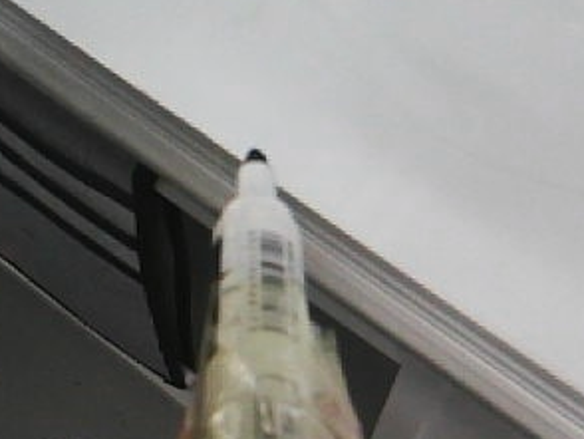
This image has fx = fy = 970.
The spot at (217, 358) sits 125 millimeters from the camera.
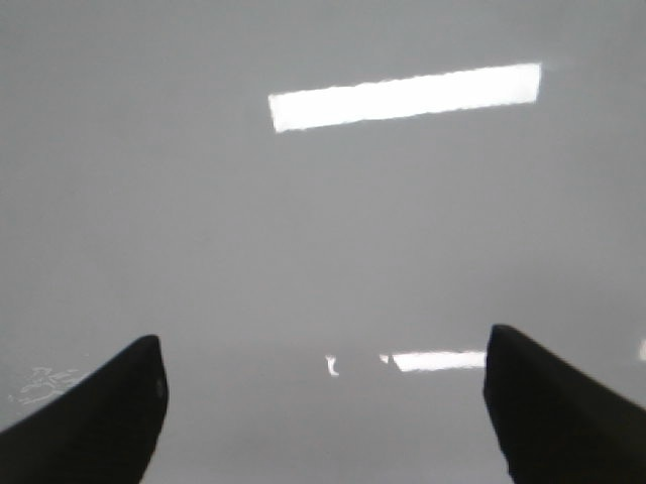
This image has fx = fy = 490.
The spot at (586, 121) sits 380 millimeters from the camera.
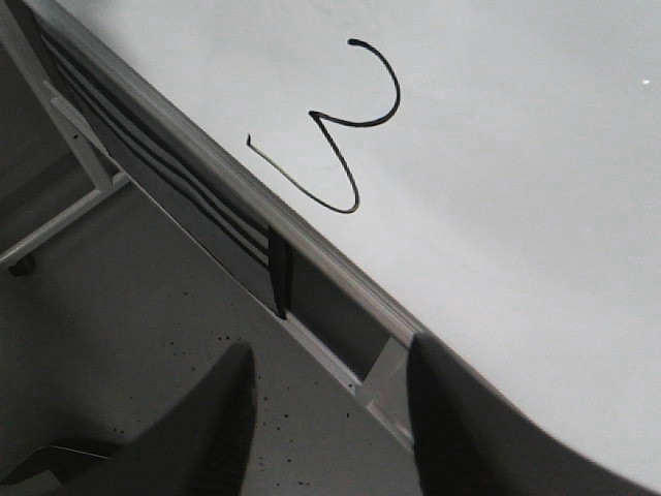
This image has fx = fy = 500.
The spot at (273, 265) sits 533 millimeters from the camera.
